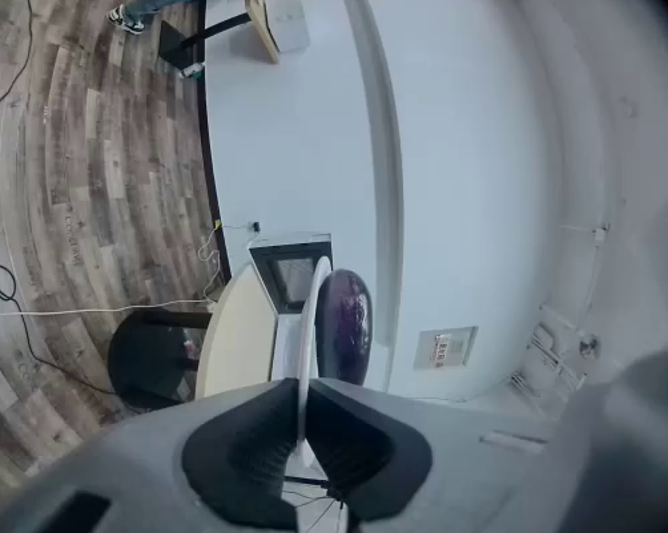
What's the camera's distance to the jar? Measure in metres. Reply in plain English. This image doesn't seem to have a jar in it.
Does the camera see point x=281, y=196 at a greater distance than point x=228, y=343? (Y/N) Y
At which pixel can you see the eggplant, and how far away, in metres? x=342, y=324, 0.14 m
